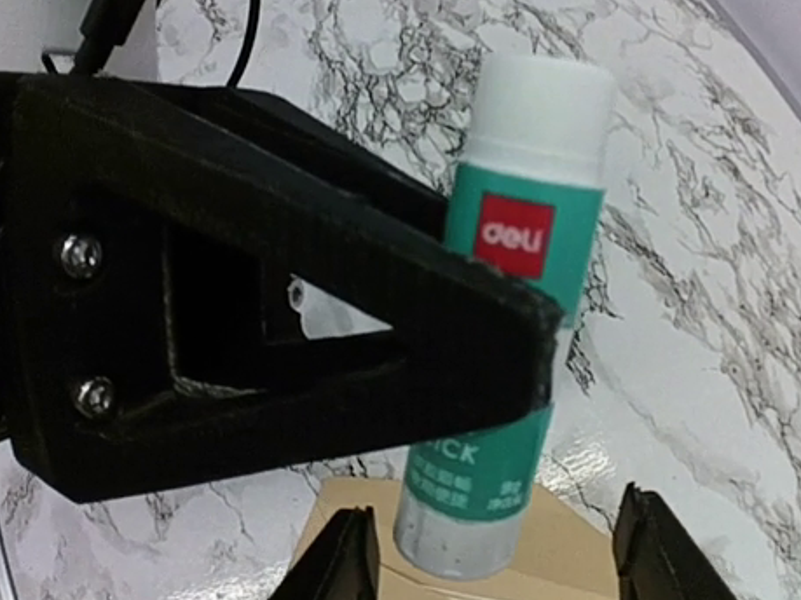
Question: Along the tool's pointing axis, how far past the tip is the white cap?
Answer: 0.2in.

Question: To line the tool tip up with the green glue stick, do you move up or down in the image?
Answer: Up.

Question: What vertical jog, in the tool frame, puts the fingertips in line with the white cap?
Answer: Up: 2.8in.

